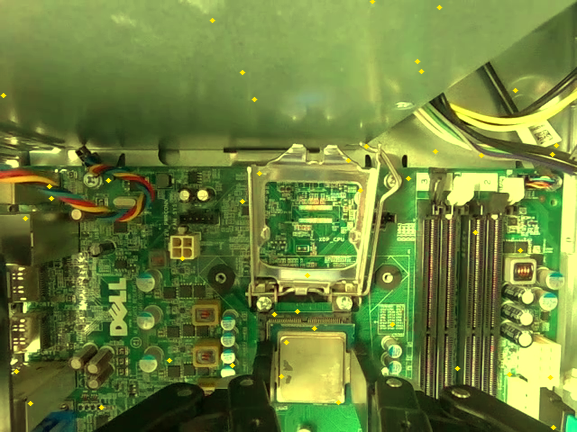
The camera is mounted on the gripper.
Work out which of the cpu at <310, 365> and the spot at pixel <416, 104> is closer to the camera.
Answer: the spot at pixel <416, 104>
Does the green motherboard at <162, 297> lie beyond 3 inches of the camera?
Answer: yes
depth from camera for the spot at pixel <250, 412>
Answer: approximately 3.4 inches
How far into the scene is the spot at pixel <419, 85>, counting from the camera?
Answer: approximately 2.9 inches
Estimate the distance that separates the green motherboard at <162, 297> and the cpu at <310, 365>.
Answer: approximately 2.8 inches
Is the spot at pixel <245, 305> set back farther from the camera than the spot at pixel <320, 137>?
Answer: yes
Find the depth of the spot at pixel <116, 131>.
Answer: approximately 4.8 inches
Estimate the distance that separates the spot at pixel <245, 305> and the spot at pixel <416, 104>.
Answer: approximately 4.3 inches
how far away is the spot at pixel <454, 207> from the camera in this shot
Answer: approximately 6.0 inches
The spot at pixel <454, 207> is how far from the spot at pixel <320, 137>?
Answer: approximately 2.6 inches
